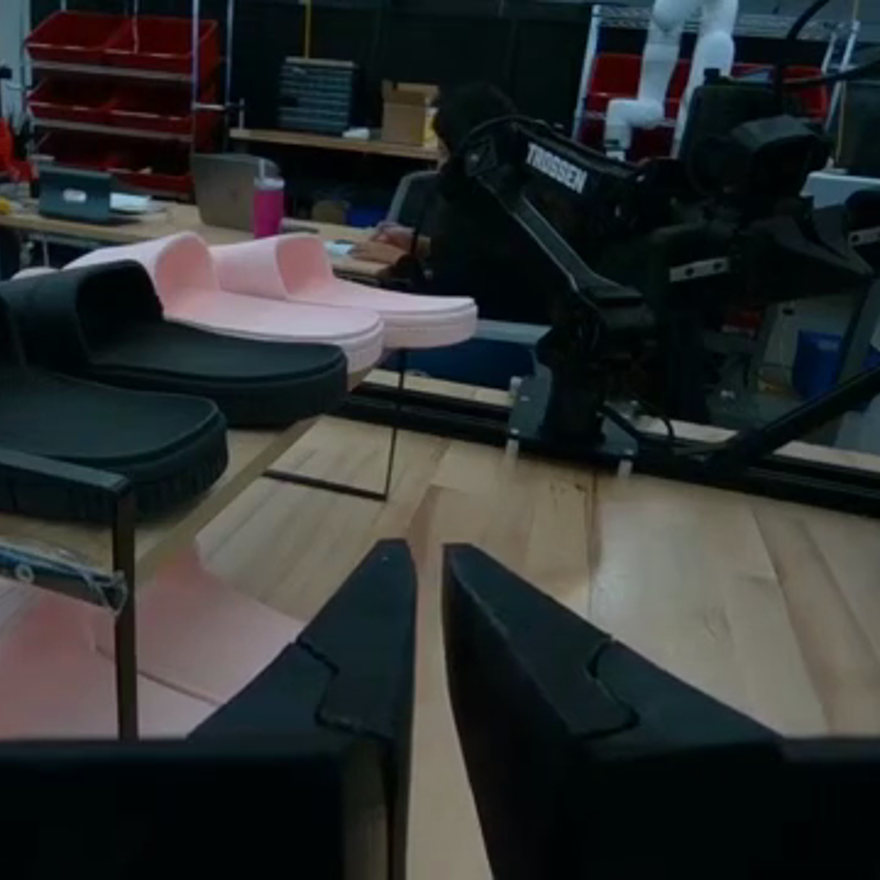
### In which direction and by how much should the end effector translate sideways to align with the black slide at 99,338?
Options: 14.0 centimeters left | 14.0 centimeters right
14.0 centimeters left

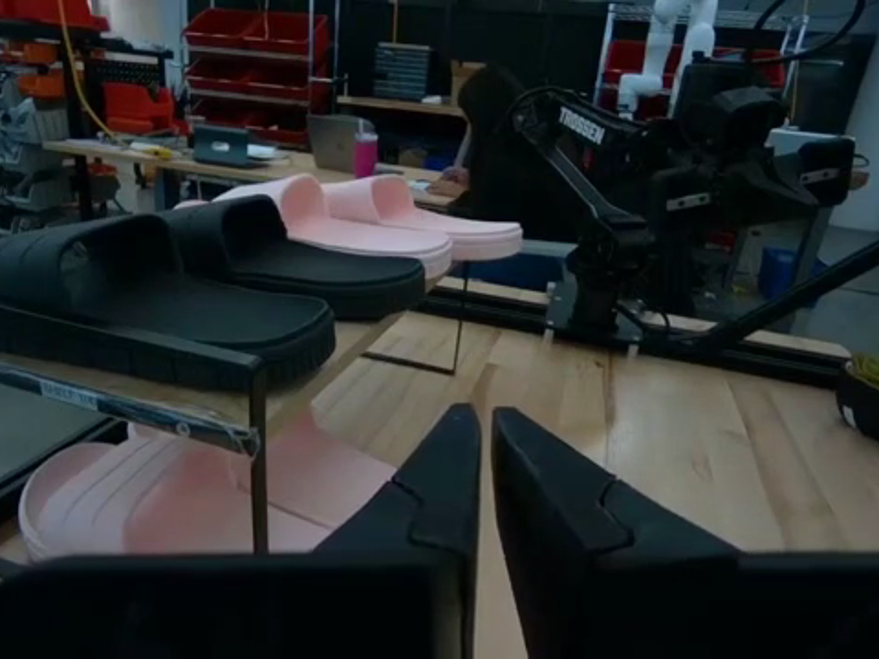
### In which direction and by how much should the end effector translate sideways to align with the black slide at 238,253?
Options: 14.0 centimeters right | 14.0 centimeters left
14.0 centimeters left

